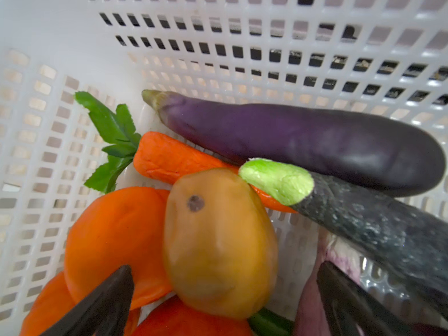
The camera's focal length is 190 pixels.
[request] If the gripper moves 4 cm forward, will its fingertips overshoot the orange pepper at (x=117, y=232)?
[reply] yes
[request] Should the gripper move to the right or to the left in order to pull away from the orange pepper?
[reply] right
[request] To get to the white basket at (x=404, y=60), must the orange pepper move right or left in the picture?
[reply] right
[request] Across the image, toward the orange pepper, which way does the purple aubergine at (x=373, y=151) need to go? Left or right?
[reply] left
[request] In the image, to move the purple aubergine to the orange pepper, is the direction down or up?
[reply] down
